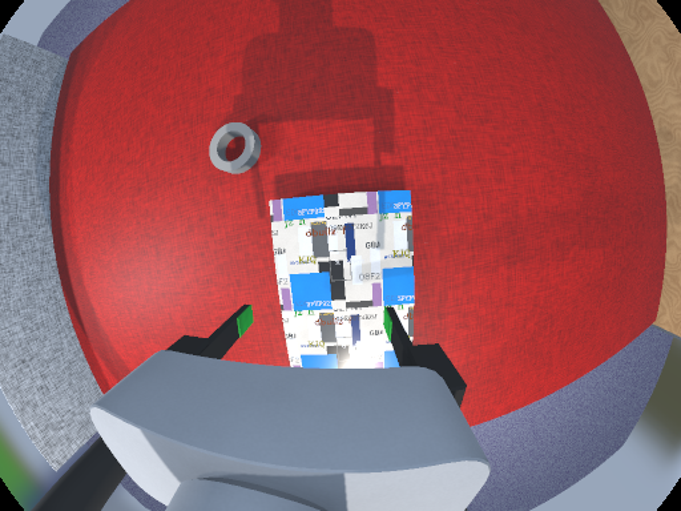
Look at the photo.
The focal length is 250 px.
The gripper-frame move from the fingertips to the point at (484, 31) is 0.20 metres right, 0.32 metres up and 0.08 metres forward.
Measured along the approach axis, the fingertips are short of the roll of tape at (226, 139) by 0.07 metres.
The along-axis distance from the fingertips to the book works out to 0.05 metres.
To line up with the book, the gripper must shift right.
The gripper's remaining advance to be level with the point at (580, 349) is 0.07 metres.
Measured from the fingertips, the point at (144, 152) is 0.30 metres away.
